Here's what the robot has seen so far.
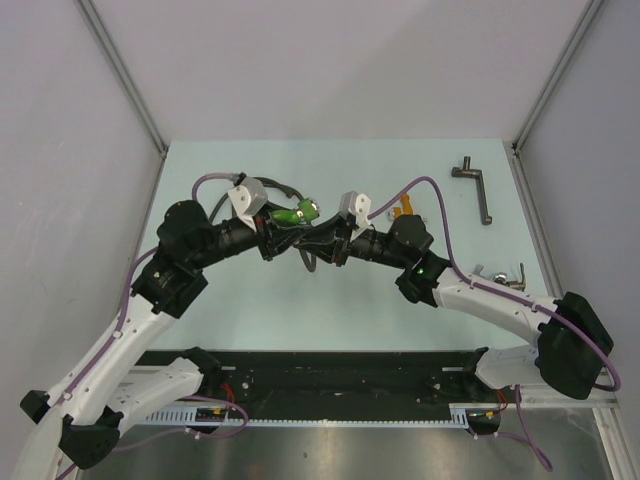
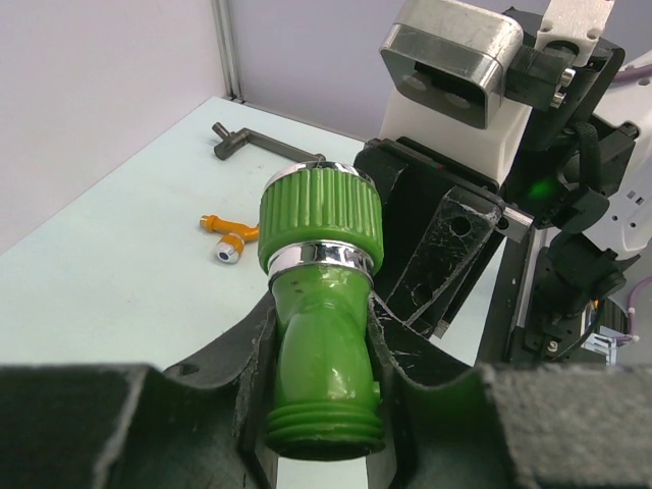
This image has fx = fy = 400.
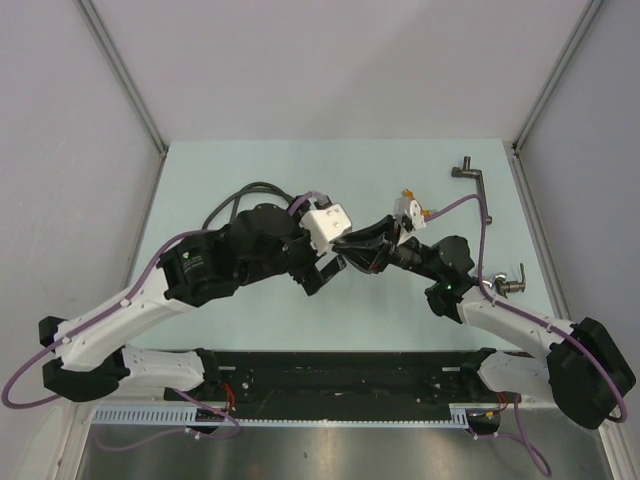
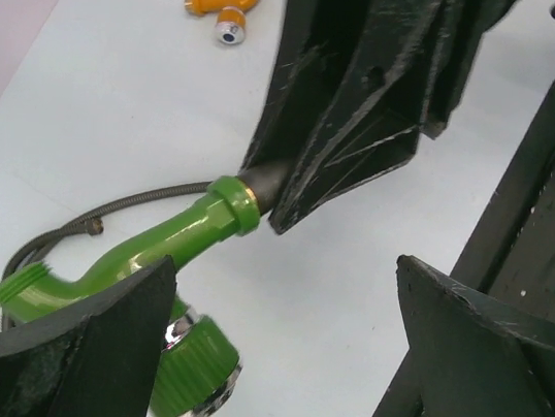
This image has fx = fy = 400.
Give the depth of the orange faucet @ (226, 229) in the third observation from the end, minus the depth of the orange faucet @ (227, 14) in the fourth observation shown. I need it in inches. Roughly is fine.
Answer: 4 inches
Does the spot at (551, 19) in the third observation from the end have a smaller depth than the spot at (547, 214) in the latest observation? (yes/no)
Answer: yes
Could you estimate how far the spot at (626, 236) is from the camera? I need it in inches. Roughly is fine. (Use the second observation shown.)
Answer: 17 inches
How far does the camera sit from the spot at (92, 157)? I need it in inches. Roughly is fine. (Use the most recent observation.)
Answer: 23 inches
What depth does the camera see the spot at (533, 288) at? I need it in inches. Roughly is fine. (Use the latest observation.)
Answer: 16 inches
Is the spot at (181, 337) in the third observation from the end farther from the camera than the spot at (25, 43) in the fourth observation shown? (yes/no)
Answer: no
